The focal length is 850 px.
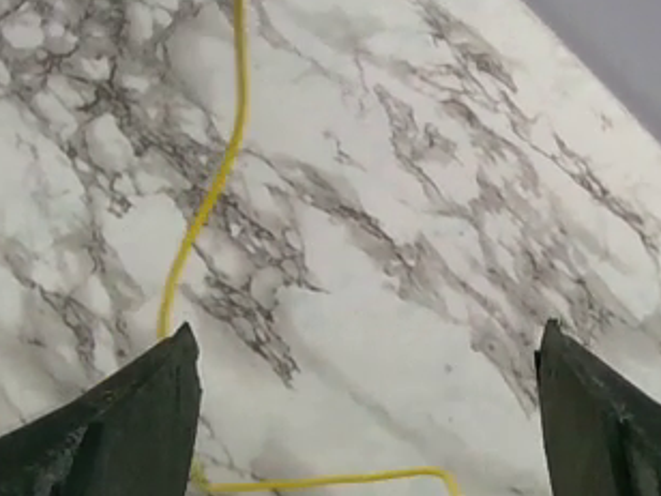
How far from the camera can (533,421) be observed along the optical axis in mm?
417

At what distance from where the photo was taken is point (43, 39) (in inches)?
19.38

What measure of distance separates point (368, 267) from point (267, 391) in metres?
0.093

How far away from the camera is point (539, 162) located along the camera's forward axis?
53.0 centimetres

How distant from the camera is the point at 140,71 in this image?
1.624ft

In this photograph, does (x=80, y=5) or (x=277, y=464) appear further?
(x=80, y=5)

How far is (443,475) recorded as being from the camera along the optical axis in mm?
388

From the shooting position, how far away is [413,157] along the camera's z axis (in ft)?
1.660

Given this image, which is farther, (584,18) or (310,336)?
(584,18)

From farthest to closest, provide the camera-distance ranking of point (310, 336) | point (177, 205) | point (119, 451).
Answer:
point (177, 205) → point (310, 336) → point (119, 451)

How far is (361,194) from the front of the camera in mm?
480

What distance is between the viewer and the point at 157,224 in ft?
1.430

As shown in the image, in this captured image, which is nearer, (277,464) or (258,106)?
(277,464)

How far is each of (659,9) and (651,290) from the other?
0.653 ft

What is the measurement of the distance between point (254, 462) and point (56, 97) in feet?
0.756

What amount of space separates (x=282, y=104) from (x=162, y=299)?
155 mm

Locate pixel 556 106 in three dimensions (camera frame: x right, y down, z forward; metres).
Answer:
(0.156, -0.097, 0.569)

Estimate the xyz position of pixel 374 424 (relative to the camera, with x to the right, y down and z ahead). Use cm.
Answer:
(2.1, 8.3, 39.6)

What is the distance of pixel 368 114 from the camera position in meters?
0.518

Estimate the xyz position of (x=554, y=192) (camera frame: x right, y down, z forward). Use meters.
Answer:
(0.140, -0.035, 0.517)

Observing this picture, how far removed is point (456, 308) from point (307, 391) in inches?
3.85

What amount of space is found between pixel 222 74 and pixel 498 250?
0.638ft

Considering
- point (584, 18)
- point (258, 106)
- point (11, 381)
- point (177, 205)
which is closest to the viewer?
point (11, 381)
